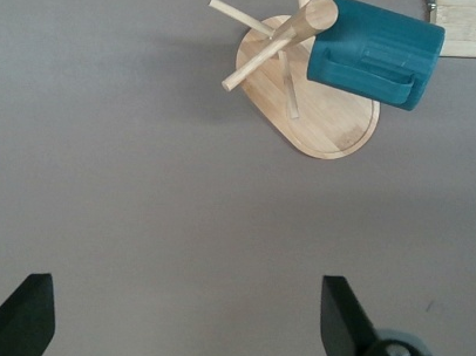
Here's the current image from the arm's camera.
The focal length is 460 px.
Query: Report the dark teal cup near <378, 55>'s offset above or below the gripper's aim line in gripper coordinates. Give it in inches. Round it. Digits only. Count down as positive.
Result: -4
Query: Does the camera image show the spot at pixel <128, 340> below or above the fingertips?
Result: below
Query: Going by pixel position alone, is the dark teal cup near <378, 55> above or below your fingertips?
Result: above
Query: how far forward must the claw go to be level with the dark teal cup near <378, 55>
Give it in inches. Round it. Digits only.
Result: 8
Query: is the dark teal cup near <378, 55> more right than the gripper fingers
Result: yes
